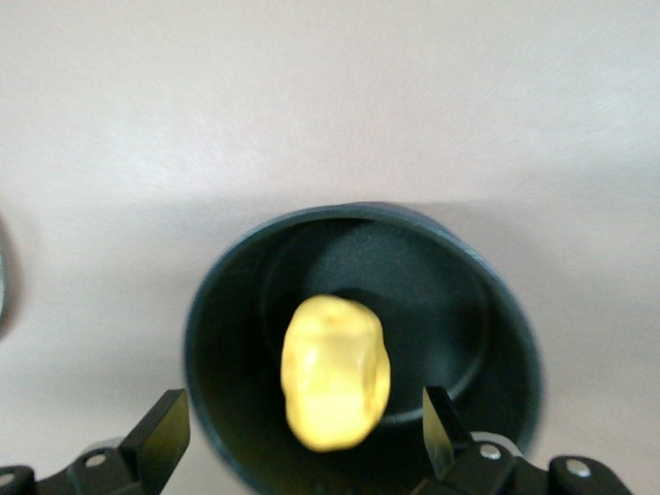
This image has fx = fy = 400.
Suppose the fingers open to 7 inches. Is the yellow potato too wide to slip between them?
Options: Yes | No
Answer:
No
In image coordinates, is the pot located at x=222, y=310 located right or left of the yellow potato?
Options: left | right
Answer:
left
